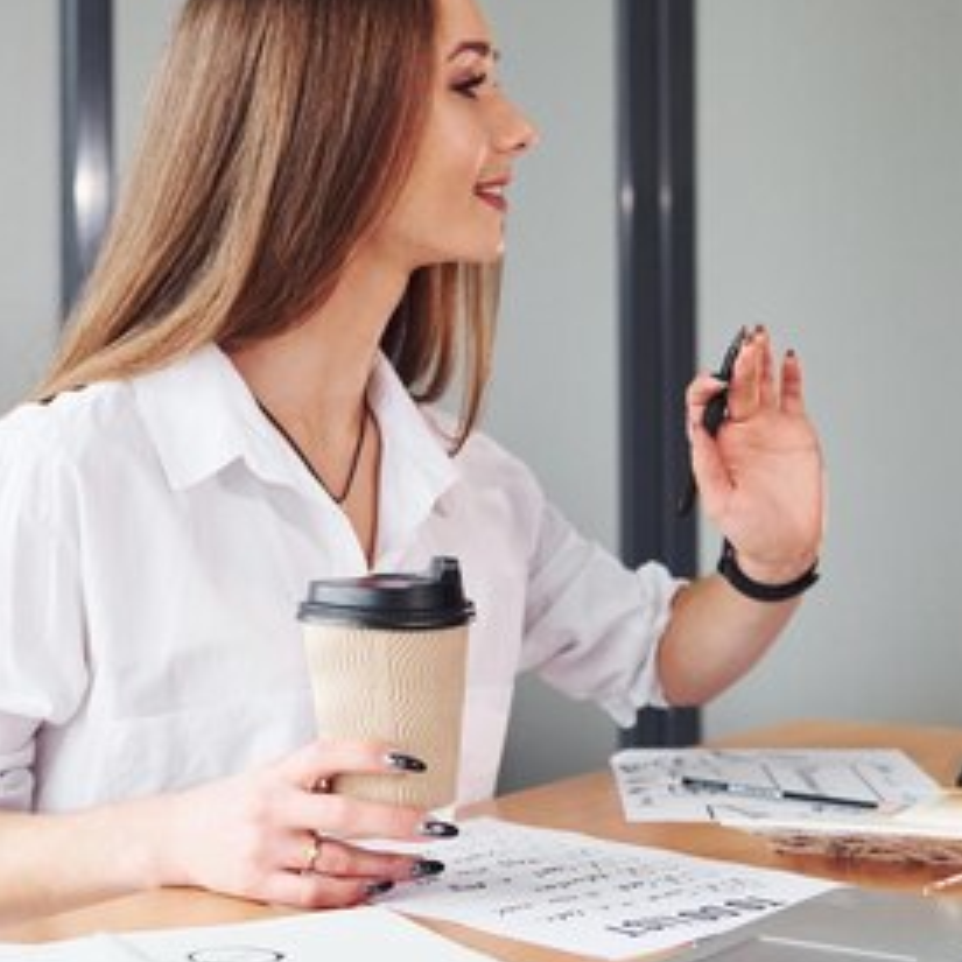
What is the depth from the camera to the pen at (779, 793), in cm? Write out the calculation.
Edges: (679, 783), (880, 804)
Physical size parallel to the image plane ≈ 14.8 cm
Apparent size = √((880 - 679)² + (804 - 783)²) = 202 px
Focal length ≈ 2020 px
Distance = focal length × physical size / apparent size = 2020 × 14.8 / 202 = 148.0 cm
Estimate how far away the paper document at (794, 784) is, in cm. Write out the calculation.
Edges: (614, 784), (938, 784)
Physical size parallel to the image plane ≈ 24.6 cm
Apparent size = 938 - 614 = 324 px
Distance = focal length × physical size / apparent size = 2020 × 24.6 / 324 = 153.4 cm
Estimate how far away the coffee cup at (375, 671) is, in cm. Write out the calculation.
Edges: (436, 559), (436, 815)
Physical size parallel to the image plane ≈ 14.1 cm
Apparent size = 815 - 559 = 256 px
Distance = focal length × physical size / apparent size = 2020 × 14.1 / 256 = 111.3 cm
